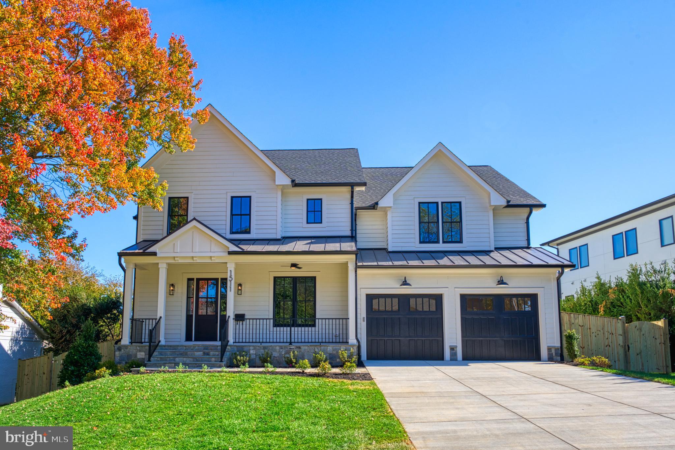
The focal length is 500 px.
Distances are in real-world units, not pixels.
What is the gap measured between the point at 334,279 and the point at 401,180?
4.19 metres

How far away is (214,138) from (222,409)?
11544 millimetres

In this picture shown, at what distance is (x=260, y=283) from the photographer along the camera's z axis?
17156mm

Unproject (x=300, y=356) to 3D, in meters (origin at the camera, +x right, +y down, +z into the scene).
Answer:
(-1.11, 3.89, 14.87)

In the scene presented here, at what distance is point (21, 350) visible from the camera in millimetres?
18297

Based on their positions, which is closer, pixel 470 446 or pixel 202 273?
pixel 470 446

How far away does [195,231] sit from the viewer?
619 inches

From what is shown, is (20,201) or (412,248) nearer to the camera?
(20,201)

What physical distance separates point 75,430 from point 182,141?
1024 centimetres

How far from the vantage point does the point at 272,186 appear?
57.5ft

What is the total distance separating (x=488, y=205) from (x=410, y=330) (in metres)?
5.32

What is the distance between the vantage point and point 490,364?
1515cm

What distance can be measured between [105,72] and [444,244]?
39.2 ft

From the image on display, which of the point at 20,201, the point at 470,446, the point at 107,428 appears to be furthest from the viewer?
the point at 20,201

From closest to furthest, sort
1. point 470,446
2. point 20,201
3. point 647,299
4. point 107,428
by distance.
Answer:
point 470,446, point 107,428, point 20,201, point 647,299

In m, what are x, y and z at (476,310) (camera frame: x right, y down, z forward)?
(4.60, 2.84, 16.61)

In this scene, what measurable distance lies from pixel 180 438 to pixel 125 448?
2.34 ft

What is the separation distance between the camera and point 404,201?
58.7 feet

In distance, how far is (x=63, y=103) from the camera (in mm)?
11688

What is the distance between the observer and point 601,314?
18.5 meters

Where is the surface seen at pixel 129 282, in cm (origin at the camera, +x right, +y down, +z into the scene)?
(-652, 181, 1571)

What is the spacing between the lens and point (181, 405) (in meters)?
8.62

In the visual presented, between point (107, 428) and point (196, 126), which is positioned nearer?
point (107, 428)
